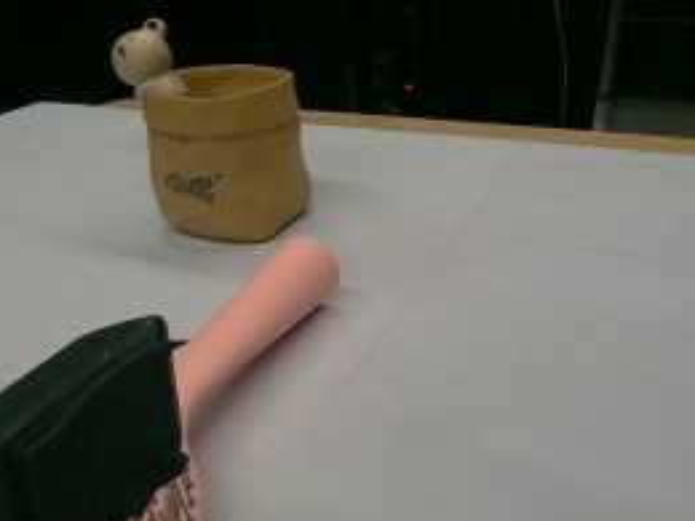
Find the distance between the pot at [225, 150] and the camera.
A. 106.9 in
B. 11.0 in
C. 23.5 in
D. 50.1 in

B. 11.0 in

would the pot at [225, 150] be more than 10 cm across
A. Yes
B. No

B. No

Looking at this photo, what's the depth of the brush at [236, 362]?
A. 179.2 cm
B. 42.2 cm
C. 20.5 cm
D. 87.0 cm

C. 20.5 cm

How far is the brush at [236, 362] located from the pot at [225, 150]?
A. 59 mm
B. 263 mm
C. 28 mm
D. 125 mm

D. 125 mm

